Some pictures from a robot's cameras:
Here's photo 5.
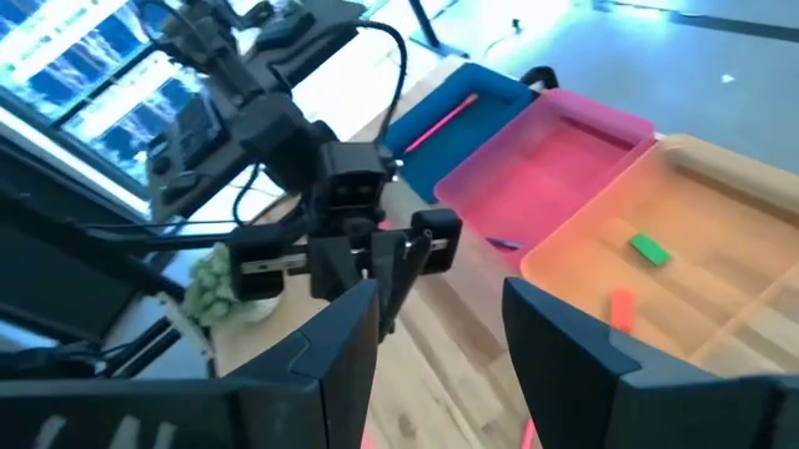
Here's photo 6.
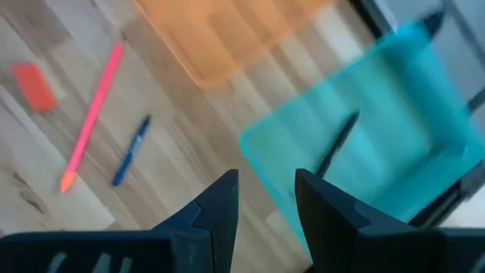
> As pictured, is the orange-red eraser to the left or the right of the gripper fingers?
Left.
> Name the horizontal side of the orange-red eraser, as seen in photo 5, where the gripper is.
Left.
